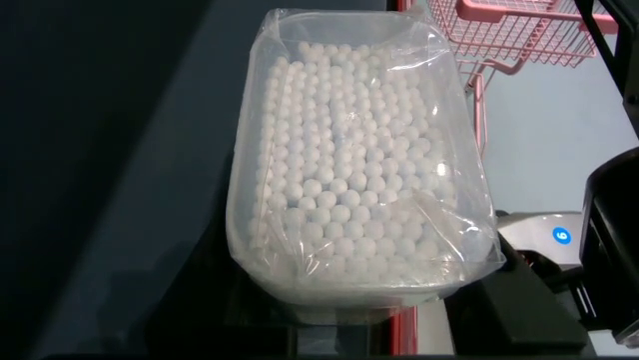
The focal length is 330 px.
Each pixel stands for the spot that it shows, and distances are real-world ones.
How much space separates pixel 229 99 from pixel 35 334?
0.489 feet

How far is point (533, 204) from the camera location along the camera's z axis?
43.16 inches

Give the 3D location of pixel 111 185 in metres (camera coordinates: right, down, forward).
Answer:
(-0.110, -0.001, 0.177)

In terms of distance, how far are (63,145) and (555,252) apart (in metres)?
1.029

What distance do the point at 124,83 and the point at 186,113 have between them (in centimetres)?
4.6

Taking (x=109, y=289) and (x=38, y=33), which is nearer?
(x=109, y=289)

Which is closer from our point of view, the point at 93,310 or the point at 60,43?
the point at 93,310

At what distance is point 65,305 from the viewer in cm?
15.1

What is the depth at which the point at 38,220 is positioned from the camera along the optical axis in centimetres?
16.7

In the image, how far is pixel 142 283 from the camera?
0.518 feet

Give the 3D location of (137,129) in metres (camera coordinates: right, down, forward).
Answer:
(-0.104, -0.033, 0.191)

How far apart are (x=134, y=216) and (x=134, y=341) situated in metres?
0.060

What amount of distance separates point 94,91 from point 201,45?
7.2 centimetres

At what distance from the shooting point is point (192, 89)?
20.7 centimetres

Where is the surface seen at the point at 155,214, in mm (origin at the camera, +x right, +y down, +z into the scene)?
(-84, 15, 173)

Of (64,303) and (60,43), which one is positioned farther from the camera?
(60,43)

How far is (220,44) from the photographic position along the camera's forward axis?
224 millimetres

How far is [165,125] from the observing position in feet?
0.637

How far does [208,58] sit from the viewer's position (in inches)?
8.58

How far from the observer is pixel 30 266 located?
0.157 m

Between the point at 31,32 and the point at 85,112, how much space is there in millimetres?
78
